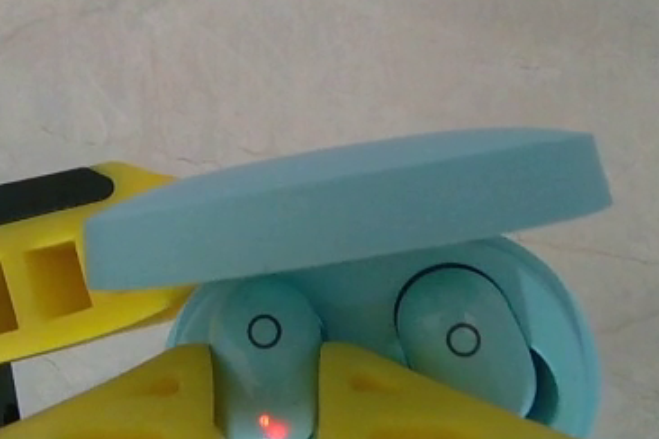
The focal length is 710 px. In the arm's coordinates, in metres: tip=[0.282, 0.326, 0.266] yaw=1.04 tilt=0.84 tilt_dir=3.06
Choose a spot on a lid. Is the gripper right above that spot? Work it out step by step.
Lid: pixel (353, 207)
Spot straight below the gripper: (265, 386)
Error right in the picture ≈ 0.022 m
Error up in the picture ≈ 0.018 m
Picture right, in the arm's axes = (cos(yaw), sin(yaw)) = (cos(1.04), sin(1.04)) = (0.506, 0.862)
Picture up, in the arm's axes = (-sin(yaw), cos(yaw)) = (-0.862, 0.506)
Move = error right * picture right + error up * picture up = 0.022 * (0.506, 0.862) + 0.018 * (-0.862, 0.506) = (-0.004, 0.028) m
New position = tip + move = (0.282, 0.326) + (-0.004, 0.028) = (0.278, 0.354) m
Distance to move = sqrt((-0.004)^2 + 0.028^2) = 0.028 m
Lined up (within 0.02 m)? 0.028 >= 0.02, so no
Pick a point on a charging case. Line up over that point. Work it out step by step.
Charging case: pixel (564, 357)
Spot straight below the gripper: (265, 386)
Error right in the picture ≈ 0.035 m
Error up in the picture ≈ 0.003 m
Picture right, in the arm's axes = (cos(yaw), sin(yaw)) = (cos(1.04), sin(1.04)) = (0.506, 0.862)
Picture up, in the arm's axes = (-sin(yaw), cos(yaw)) = (-0.862, 0.506)
Move = error right * picture right + error up * picture up = 0.035 * (0.506, 0.862) + 0.003 * (-0.862, 0.506) = (0.015, 0.032) m
New position = tip + move = (0.282, 0.326) + (0.015, 0.032) = (0.297, 0.358) m
Distance to move = sqrt(0.015^2 + 0.032^2) = 0.035 m
Lined up before the move (within 0.02 m)? 0.035 >= 0.02, so no
